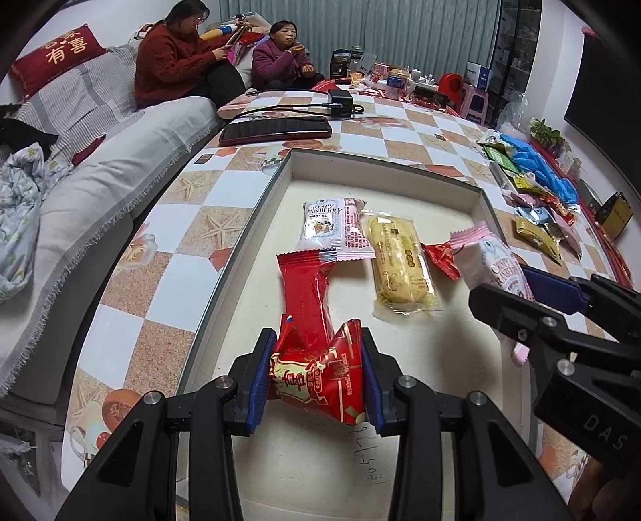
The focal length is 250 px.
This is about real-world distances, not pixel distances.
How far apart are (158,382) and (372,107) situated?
542mm

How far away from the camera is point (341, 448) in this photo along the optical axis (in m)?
0.110

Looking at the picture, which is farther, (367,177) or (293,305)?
(367,177)

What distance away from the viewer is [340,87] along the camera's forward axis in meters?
0.867

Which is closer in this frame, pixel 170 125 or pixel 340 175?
pixel 340 175

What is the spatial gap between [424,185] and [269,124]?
0.794 ft

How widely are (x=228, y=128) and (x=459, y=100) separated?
9.612ft

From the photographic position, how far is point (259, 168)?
25.7cm

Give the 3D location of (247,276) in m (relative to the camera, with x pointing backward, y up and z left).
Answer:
(-0.173, -0.002, 0.048)

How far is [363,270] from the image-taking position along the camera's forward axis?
0.579 feet

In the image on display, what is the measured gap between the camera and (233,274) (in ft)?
0.485

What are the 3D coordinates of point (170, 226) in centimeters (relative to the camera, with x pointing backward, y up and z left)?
(-20.5, 4.5, 13.8)

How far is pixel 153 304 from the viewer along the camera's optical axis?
0.159 meters

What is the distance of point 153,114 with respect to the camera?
2.406 feet

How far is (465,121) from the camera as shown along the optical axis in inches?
16.53

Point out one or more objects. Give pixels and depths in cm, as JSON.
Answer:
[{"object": "long red packet", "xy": [306, 293], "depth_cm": 14.2}, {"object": "shallow white tray", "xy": [384, 170], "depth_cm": 22.1}, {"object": "yellow packet", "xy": [400, 265], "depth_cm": 16.3}, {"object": "dark phone", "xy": [277, 130], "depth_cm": 30.1}]

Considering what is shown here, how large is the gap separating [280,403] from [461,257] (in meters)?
0.125

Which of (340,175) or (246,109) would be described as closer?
(340,175)
